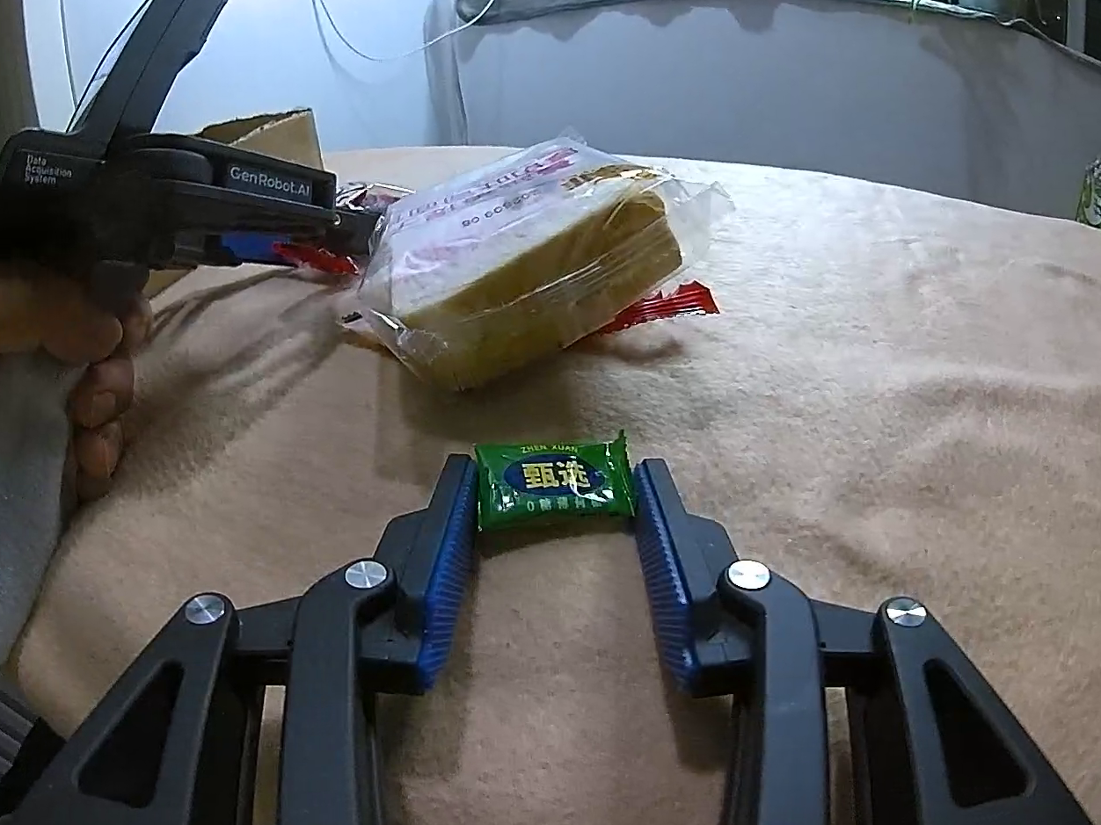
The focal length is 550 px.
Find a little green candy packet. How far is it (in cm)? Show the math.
Position in the image: (553, 495)
Edges: (550, 443), (557, 517)
Apparent size = √((557 - 550)² + (517 - 443)²) = 74 px
Physical size ≈ 1.7 cm
Distance from the camera = focal length · physical size / apparent size = 550 · 1.7 / 74 = 12.6 cm
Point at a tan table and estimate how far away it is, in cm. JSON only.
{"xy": [898, 395], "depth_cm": 15.1}
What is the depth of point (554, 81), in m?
0.785
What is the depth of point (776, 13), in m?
0.609
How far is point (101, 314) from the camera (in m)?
0.113
